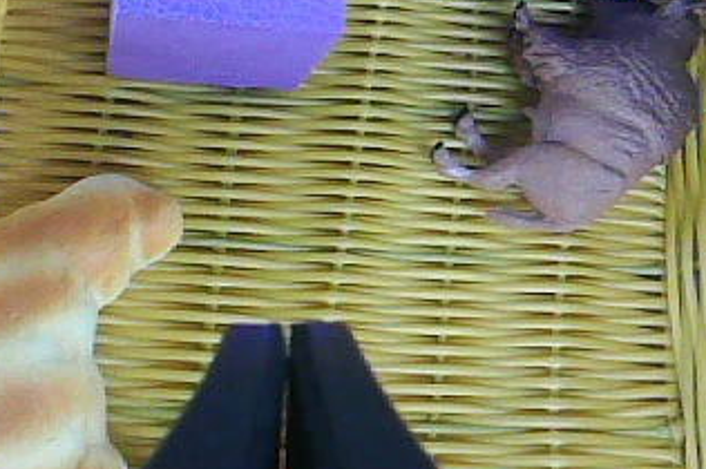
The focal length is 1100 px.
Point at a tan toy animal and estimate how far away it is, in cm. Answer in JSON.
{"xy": [617, 108], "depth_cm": 32.2}
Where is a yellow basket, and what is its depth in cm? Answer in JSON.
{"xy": [687, 396], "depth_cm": 32.3}
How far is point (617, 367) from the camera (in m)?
0.329
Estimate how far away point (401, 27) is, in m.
0.352
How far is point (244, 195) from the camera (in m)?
0.328
